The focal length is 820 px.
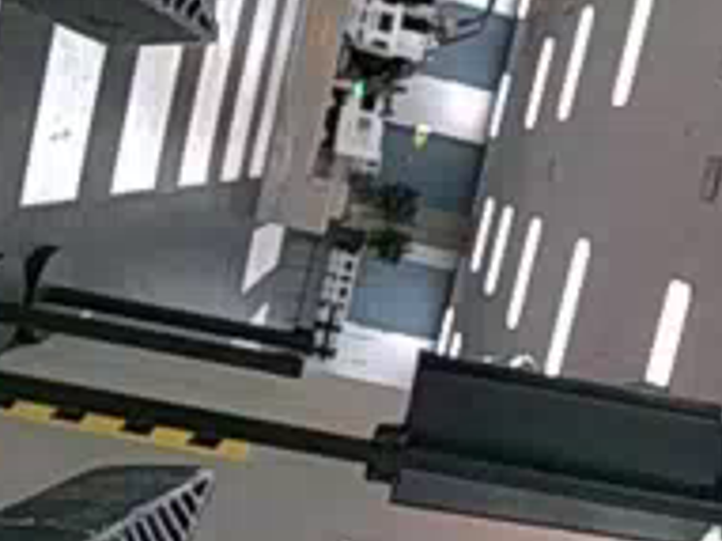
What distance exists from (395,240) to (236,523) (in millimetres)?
6585

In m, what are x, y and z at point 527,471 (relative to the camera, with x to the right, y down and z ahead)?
(0.335, 0.401, 1.612)

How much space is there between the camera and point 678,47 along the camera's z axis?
16.693ft

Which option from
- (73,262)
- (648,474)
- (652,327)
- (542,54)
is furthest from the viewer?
(542,54)

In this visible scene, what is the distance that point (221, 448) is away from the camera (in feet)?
7.778

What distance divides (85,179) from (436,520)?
1587 mm

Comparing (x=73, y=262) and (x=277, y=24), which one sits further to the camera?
(x=277, y=24)

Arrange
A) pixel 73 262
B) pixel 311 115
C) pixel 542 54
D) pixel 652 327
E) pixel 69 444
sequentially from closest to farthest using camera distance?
pixel 69 444 → pixel 73 262 → pixel 652 327 → pixel 311 115 → pixel 542 54

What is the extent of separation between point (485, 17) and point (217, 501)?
23.934 ft

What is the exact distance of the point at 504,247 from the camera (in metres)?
8.726

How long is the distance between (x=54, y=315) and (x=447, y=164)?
22.330 ft

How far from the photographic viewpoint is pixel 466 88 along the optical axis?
8.773 meters

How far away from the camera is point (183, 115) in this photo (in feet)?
12.595

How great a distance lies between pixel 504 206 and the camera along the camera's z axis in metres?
8.763

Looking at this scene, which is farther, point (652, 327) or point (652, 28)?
point (652, 28)

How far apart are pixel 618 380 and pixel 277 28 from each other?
318.9cm

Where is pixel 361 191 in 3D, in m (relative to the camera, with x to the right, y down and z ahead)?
(0.040, -0.855, 8.899)

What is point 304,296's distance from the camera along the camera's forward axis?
8.864 meters

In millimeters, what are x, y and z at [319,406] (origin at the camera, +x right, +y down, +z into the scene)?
(-111, 406, 2516)

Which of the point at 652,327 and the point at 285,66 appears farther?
the point at 285,66

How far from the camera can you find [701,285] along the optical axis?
13.084ft

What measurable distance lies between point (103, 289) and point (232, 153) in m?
1.867

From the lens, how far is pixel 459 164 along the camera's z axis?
29.042ft
